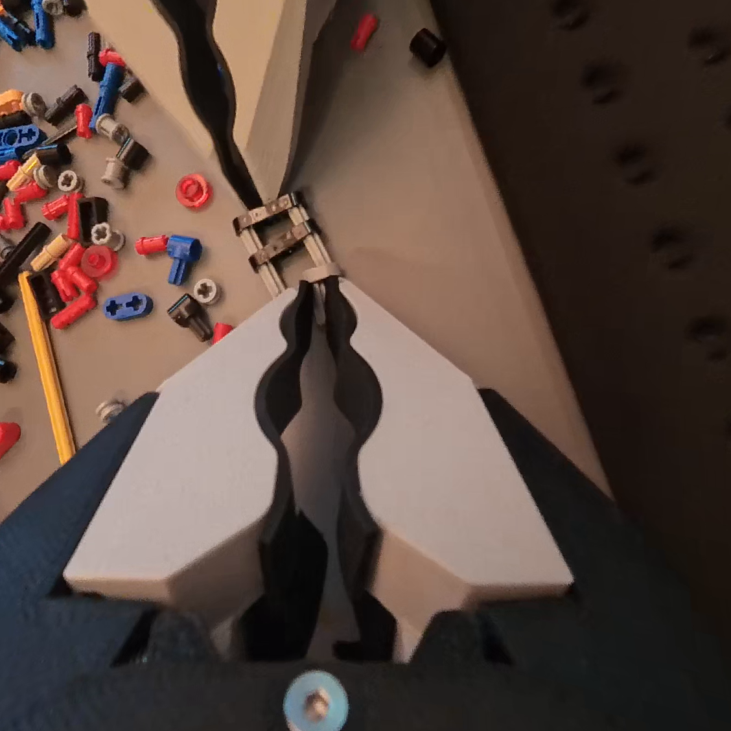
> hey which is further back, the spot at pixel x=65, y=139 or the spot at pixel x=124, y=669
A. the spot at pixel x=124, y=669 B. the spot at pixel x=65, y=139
B
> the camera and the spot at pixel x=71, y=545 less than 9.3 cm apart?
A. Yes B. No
A
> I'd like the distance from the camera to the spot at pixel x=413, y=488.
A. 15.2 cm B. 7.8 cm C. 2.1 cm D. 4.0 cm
B
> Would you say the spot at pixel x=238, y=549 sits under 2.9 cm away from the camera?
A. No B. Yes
A
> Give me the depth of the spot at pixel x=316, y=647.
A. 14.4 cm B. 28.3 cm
A
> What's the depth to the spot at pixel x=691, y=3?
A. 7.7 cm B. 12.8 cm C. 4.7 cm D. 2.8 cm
B
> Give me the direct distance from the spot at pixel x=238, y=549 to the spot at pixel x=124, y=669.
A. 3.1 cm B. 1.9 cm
B
